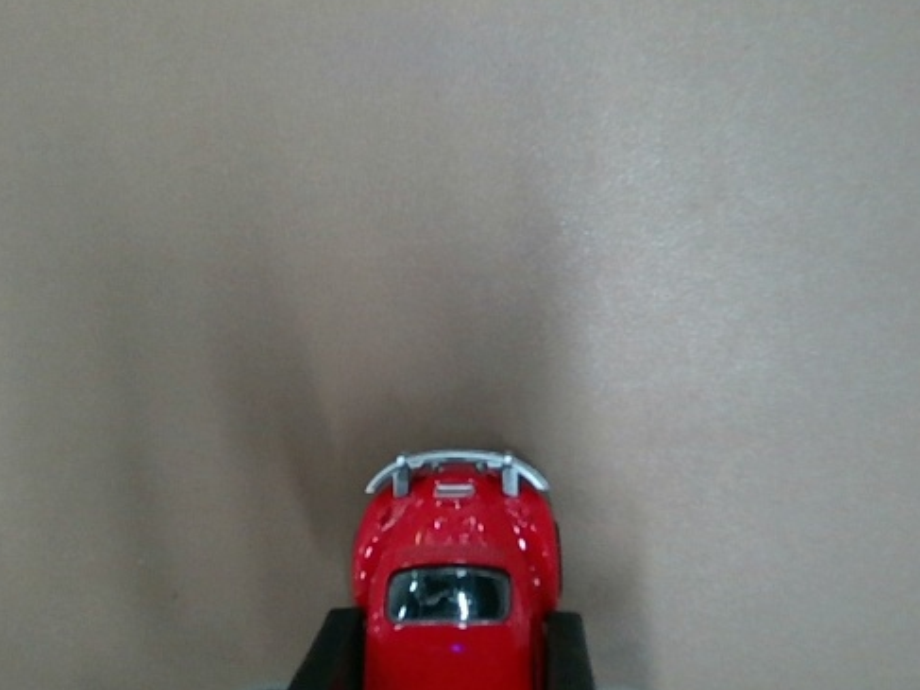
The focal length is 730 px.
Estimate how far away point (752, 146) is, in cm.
16.6
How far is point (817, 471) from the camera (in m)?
0.17
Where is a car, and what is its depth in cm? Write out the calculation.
Pixel: (458, 547)
Edges: (365, 645), (543, 645)
Size in pixels = 543 − 365 = 178 px
Physical size ≈ 3.4 cm
Depth = focal length × physical size ÷ size in pixels = 730 × 3.4 ÷ 178 = 13.9 cm
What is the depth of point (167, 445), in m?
0.17
